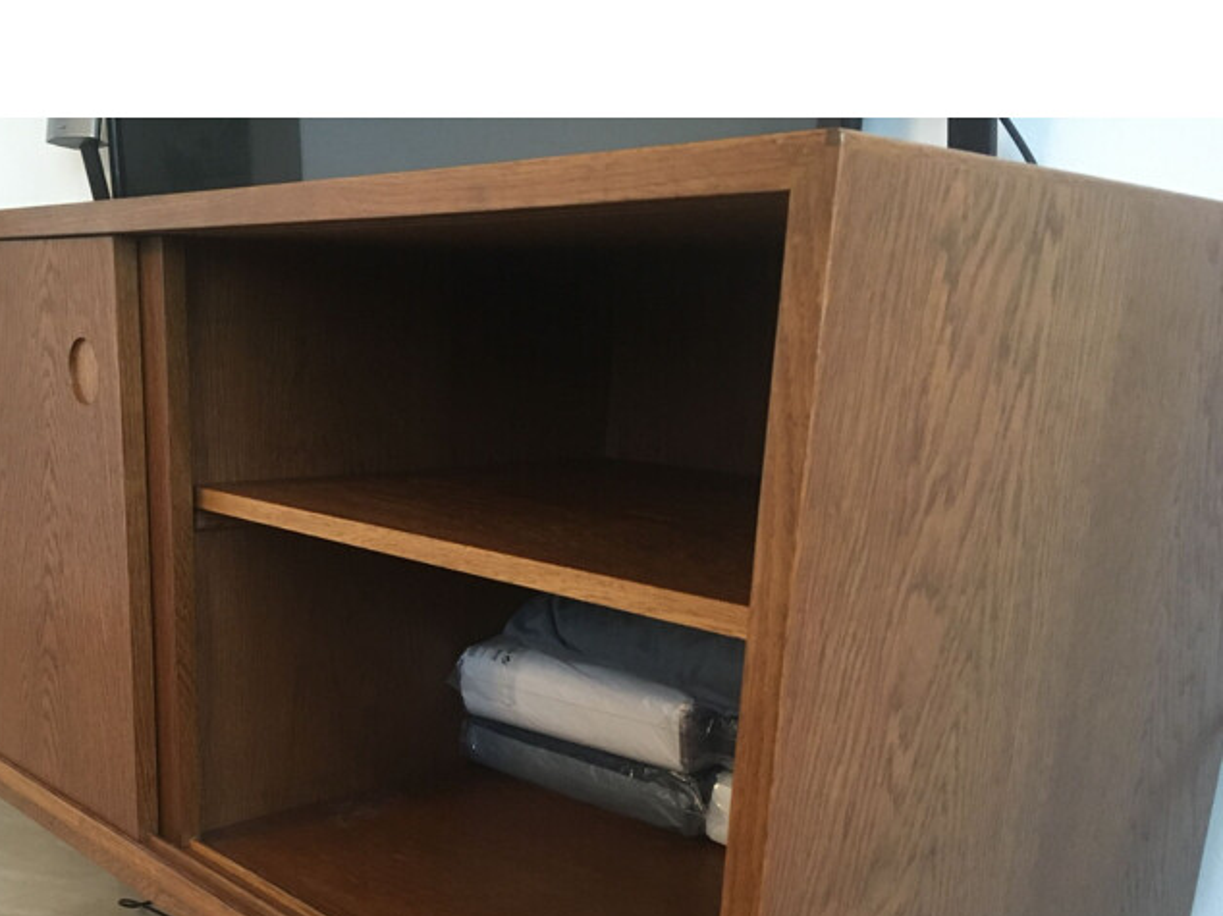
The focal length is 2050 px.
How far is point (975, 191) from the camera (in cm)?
100.1
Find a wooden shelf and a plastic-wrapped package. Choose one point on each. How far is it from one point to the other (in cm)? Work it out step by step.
Wooden shelf: at (543, 531), depth ≈ 120.9 cm
Plastic-wrapped package: at (593, 706), depth ≈ 144.0 cm
Difference in the image plane ≈ 11.4 cm
Depth difference = 144.0 − 120.9 = 23.1 cm
Distance = √(difference in the image plane² + depth difference²) = √(11.4² + 23.1²) = 25.8 cm
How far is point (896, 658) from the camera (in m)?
1.04
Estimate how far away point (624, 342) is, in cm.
157.0
